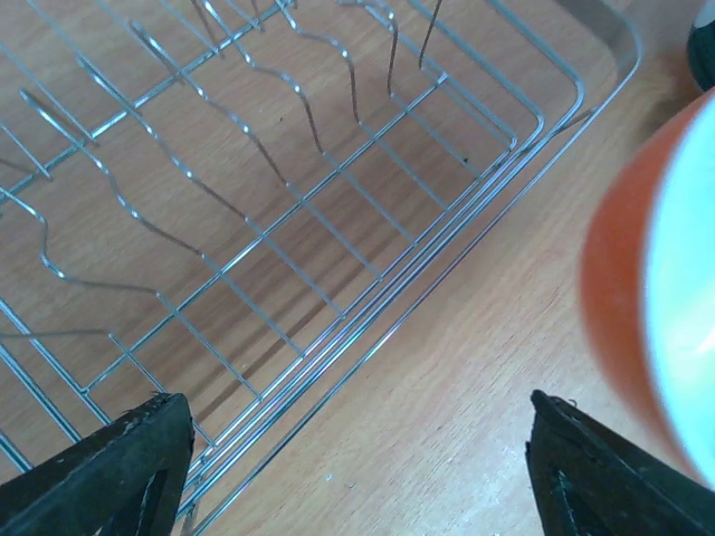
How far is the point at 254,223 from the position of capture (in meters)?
0.268

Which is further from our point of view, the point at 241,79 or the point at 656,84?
the point at 656,84

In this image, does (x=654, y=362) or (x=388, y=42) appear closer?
(x=654, y=362)

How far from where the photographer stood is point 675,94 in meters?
0.339

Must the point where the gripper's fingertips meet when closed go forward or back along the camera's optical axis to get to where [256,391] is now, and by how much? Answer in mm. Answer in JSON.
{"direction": "forward", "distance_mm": 147}

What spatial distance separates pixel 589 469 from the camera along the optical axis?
2.73 inches

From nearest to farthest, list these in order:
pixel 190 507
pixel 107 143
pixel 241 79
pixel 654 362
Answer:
pixel 654 362 → pixel 190 507 → pixel 107 143 → pixel 241 79

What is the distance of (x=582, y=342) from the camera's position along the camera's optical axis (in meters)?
0.276

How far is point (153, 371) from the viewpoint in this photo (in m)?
0.239

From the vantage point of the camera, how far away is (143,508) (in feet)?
0.261

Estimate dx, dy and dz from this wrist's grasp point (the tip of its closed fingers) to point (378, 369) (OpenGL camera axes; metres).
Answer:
(0.013, -0.027, -0.160)

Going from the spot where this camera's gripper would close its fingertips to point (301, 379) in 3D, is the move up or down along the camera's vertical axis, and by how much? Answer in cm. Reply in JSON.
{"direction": "down", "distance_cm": 3.1}

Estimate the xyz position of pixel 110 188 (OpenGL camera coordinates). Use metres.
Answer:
(-0.148, 0.046, -0.263)

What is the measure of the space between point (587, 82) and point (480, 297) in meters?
0.196

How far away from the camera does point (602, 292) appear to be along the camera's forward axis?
0.106m

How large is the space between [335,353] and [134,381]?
0.111 metres

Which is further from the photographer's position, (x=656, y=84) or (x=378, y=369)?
(x=656, y=84)

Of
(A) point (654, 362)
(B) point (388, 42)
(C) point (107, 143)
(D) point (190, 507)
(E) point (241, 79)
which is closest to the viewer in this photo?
(A) point (654, 362)

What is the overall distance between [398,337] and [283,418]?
80mm

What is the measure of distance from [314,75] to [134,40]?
0.122 meters

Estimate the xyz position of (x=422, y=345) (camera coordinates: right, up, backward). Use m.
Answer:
(0.041, -0.048, -0.262)

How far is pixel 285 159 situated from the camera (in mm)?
283

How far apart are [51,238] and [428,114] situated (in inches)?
9.85

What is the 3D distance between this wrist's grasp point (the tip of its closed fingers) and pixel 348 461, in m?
0.163

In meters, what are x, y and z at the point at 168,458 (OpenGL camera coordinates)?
(-0.036, -0.038, -0.084)

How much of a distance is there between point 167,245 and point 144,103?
0.321 ft

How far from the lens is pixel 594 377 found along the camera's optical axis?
271 millimetres
